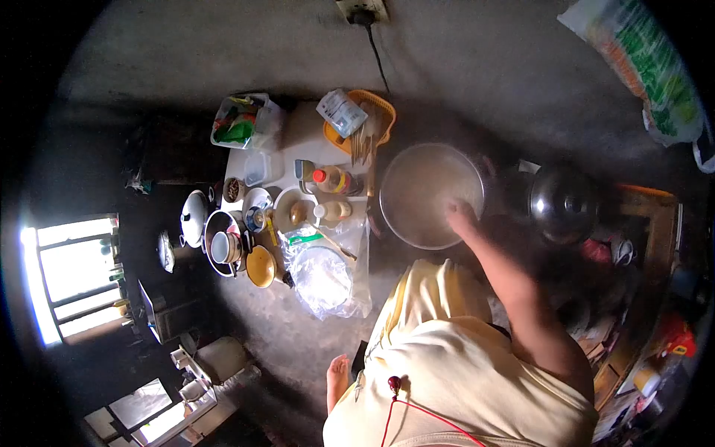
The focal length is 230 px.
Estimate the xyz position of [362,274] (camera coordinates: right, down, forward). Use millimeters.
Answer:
(-48, 160, 791)

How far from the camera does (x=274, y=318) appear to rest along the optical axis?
169.3 centimetres

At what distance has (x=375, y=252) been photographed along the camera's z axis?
1.515 meters

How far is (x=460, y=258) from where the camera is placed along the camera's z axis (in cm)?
97.3

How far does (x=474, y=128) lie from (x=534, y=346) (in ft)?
2.225

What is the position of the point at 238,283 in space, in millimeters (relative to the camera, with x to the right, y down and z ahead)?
(-1230, 487, 1739)

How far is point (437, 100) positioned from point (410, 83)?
0.365ft

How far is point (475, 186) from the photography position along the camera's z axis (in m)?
0.707

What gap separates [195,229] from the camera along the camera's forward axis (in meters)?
1.054

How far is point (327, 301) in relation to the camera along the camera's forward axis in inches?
29.99

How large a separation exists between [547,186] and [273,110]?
1024 millimetres

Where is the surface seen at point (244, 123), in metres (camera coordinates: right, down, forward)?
(-0.524, -0.420, 0.734)

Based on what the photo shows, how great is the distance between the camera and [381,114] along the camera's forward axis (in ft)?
2.265

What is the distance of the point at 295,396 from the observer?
189.3 centimetres

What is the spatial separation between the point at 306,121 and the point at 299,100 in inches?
3.73

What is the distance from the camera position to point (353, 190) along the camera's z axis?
0.750 meters

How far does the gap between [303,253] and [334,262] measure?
0.129 m
